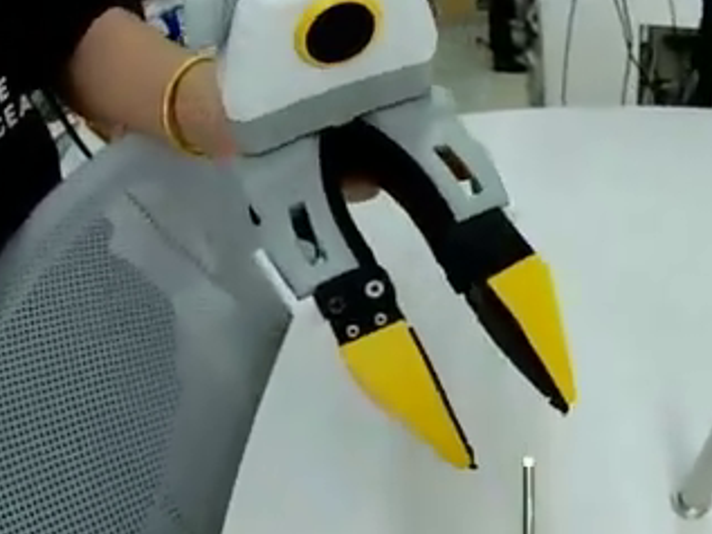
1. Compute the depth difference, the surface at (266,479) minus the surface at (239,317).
-0.138 metres
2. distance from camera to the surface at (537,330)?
0.132 metres
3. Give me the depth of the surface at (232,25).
0.133 metres
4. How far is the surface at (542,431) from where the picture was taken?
0.196 metres
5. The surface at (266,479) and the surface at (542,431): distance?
0.141 metres
